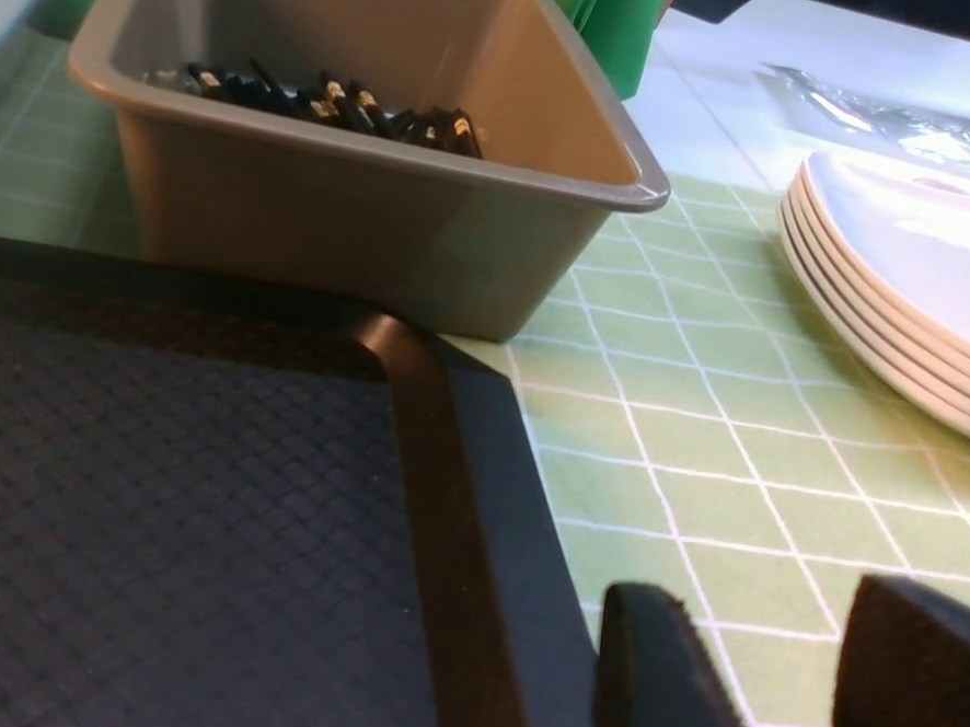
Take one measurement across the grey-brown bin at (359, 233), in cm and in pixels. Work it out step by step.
True size ≈ 20.6 cm
Opposite edges: (125, 161), (656, 161)
Size in pixels = 656 - 125 = 531 px
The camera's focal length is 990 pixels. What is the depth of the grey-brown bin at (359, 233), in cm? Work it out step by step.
Depth = focal length × true size / size in pixels = 990 × 20.6 / 531 = 38.4 cm
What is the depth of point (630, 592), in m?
0.108
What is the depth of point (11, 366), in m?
0.332
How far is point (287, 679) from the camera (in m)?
0.258
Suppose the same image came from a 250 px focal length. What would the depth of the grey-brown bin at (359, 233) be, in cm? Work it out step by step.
Depth = focal length × true size / size in pixels = 250 × 20.6 / 531 = 9.7 cm
